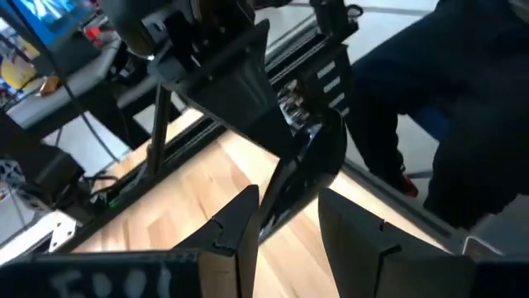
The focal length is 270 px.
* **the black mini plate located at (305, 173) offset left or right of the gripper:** right: 0.012 metres
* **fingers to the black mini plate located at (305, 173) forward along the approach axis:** 0.050 metres
